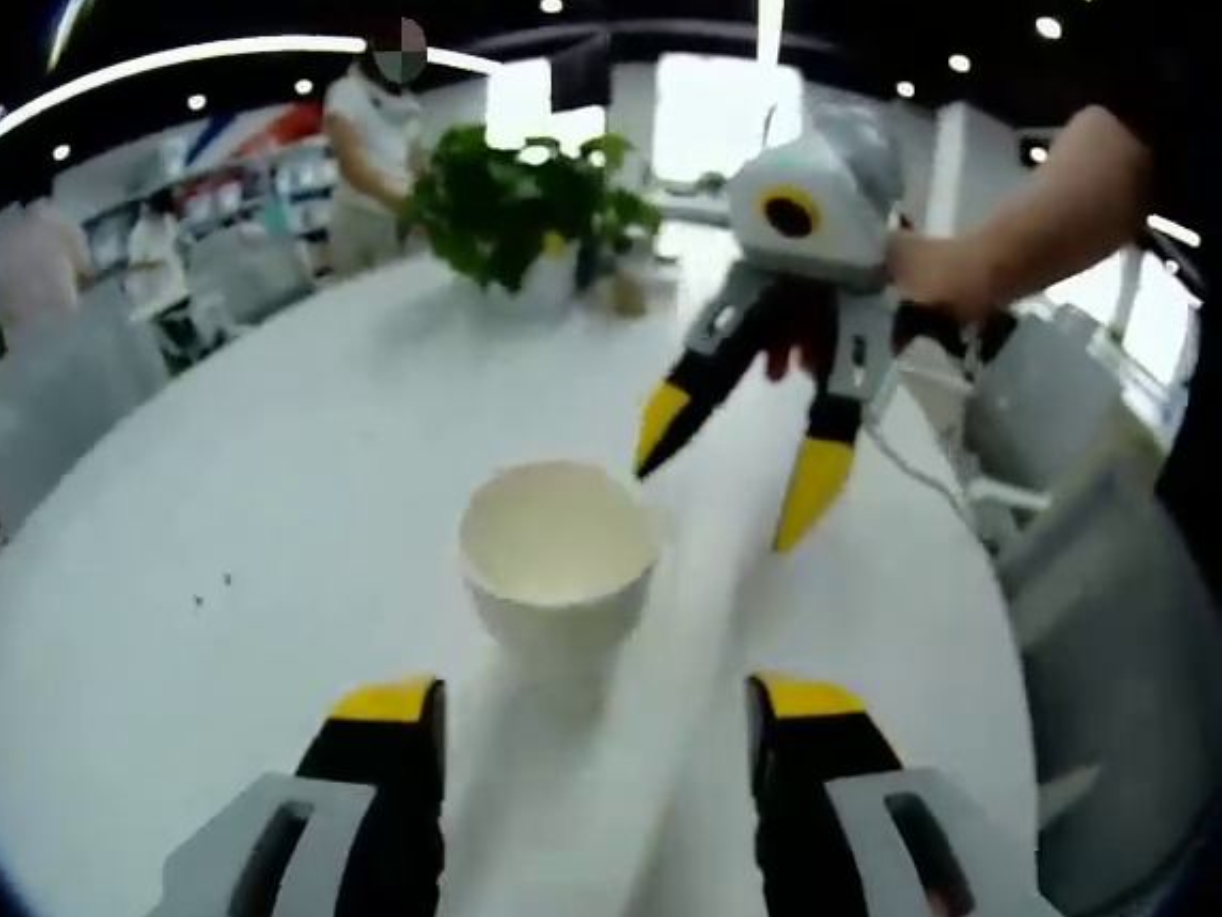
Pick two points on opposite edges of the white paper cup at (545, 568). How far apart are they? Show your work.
Real size ≈ 6.8 cm
Opposite edges: (460, 540), (644, 601)
Size in the image = √((644 − 460)² + (601 − 540)²) = 194 px
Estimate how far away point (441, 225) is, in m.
0.525
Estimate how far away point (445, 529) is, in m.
0.316
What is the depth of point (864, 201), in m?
0.135
